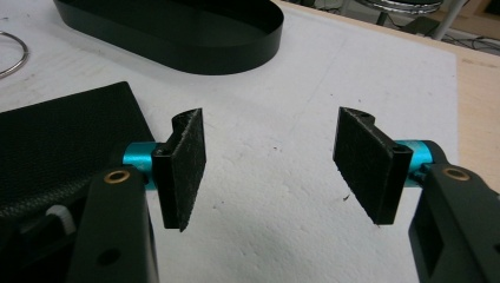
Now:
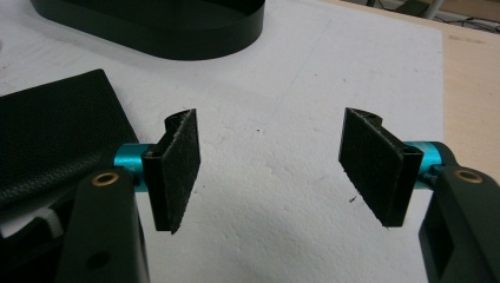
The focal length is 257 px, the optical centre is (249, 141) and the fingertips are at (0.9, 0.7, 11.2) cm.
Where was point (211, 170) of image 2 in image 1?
[230, 186]
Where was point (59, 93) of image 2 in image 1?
[86, 103]
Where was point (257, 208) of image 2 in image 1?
[274, 226]
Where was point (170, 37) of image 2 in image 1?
[191, 52]
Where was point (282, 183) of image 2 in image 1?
[298, 202]
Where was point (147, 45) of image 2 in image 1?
[168, 58]
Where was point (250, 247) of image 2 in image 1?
[268, 265]
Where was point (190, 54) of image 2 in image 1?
[209, 69]
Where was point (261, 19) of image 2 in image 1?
[278, 36]
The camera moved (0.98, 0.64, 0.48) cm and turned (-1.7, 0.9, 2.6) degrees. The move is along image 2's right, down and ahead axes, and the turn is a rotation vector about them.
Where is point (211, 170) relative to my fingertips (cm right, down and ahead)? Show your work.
Match in image 1: (230, 186)
Lens distortion: small
Without the rotation = (230, 186) rotated by (1.7, -0.9, -2.6) degrees = (228, 179)
Parallax in x = 228 - 211 = 17 px
Pixels from centre = 228 - 249 = -21 px
Depth = (focal length * move right - pixels from centre * move ahead) / parallax = (257 * 0.98 - (-21) * 0.48) / 17 = (251.86 - (-10.08)) / 17 = 261.94 / 17 = 15.4 cm
Right of the camera = (x - centre x) * depth / focal length = (211 - 249) * 15.4 / 257 = -2.3 cm
Down from the camera = (y - centre y) * depth / focal length = (170 - 141) * 15.4 / 257 = 1.7 cm
Offset = (right, down, depth) - fingertips = (-2.3, 1.7, 15.4) - (0.9, 0.7, 11.2) = (-3.2, 1.0, 4.2) cm
Between the fingers? no
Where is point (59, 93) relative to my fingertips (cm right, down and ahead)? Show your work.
Match in image 1: (86, 103)
Lens distortion: small
Without the rotation = (86, 103) rotated by (1.7, -0.9, -2.6) degrees = (78, 102)
Parallax in x = 78 - 59 = 19 px
Pixels from centre = 78 - 249 = -171 px
Depth = (focal length * move right - pixels from centre * move ahead) / parallax = (257 * 0.98 - (-171) * 0.48) / 19 = (251.86 - (-82.08)) / 19 = 333.94 / 19 = 17.6 cm
Right of the camera: about -13.2 cm
Down from the camera: about -3.3 cm
Offset = (right, down, depth) - fingertips = (-13.2, -3.3, 17.6) - (0.9, 0.7, 11.2) = (-14.1, -4.0, 6.4) cm
Between the fingers? no
